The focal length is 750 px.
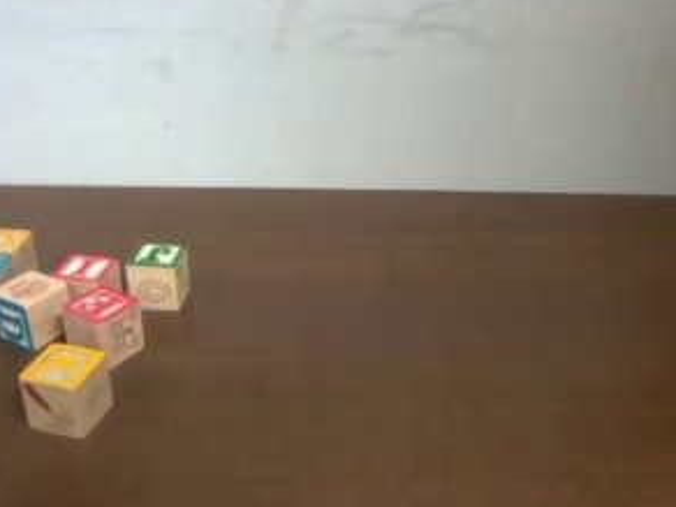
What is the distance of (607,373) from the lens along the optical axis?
0.42m

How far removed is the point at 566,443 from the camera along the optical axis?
14.34 inches

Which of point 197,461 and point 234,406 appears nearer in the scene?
point 197,461

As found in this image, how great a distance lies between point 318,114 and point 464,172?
0.433ft

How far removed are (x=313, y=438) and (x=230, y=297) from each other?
14.0 centimetres

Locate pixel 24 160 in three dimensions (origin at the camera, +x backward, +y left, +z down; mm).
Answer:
(-607, 253, -74)

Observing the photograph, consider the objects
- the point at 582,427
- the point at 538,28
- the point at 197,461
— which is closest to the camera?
the point at 197,461

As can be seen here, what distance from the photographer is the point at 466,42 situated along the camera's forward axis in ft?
1.91

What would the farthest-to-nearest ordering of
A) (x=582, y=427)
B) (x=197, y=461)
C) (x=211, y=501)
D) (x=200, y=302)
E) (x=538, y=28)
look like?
(x=538, y=28), (x=200, y=302), (x=582, y=427), (x=197, y=461), (x=211, y=501)

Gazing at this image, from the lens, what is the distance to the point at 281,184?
62.9 cm

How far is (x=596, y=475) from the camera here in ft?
1.13

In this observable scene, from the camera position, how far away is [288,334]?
441 millimetres

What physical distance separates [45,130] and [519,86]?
378 millimetres

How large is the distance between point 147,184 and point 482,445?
37.9cm

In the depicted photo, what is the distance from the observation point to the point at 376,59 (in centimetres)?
58.4

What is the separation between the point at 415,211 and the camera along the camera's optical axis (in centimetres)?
60.0

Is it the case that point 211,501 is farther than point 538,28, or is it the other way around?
point 538,28

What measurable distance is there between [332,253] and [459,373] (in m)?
0.15

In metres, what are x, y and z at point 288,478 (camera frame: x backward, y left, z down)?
(-0.337, 0.022, 0.102)

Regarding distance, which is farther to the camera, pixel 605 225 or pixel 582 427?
pixel 605 225

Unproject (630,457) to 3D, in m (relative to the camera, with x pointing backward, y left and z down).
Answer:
(-0.358, -0.141, 0.098)

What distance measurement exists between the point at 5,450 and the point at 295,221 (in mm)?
287

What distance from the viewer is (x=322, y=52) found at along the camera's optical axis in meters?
0.58
